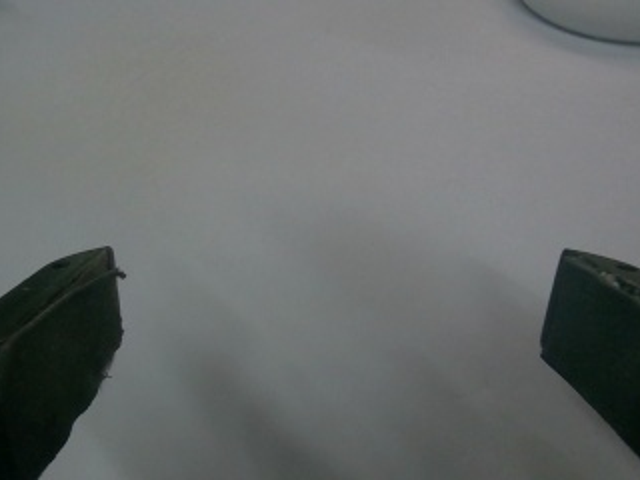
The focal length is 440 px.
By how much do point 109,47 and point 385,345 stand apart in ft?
0.754

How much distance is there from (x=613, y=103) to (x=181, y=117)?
182 mm

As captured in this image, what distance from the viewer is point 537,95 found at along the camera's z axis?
0.187 m

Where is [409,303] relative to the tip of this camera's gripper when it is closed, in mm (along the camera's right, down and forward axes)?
(28, 13, 25)

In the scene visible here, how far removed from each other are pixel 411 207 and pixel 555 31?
12.6cm

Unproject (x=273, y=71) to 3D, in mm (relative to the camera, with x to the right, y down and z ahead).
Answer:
(-23, -83, 213)

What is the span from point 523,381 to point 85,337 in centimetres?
11.0

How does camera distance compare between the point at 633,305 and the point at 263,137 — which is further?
the point at 263,137

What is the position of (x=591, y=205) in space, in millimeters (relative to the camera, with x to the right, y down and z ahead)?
(91, -12, 153)

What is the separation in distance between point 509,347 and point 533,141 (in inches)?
3.39

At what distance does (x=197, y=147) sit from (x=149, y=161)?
0.022 m

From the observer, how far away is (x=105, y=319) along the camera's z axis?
0.078 m

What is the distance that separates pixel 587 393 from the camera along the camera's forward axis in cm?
8.2

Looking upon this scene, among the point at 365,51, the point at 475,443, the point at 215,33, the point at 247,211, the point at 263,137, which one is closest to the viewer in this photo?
the point at 475,443

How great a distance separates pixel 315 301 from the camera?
140 millimetres

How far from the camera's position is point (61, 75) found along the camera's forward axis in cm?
22.9

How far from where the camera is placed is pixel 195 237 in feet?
0.521

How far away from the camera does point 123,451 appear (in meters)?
0.118

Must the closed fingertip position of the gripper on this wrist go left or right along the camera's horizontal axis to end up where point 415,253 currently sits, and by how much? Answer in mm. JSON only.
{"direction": "right", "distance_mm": 32}

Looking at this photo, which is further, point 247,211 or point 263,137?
point 263,137

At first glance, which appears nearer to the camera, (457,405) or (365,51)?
(457,405)

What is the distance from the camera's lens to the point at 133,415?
0.124 meters

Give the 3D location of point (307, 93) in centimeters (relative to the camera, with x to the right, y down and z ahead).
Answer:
(-0.6, -6.8, 20.1)

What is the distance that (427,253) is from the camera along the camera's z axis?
0.147 metres

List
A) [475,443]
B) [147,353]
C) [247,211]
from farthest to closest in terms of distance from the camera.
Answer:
[247,211] > [147,353] > [475,443]

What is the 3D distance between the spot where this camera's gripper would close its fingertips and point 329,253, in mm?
38

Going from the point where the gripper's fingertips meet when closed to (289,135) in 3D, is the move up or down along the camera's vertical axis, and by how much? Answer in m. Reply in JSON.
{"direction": "up", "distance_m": 0.051}
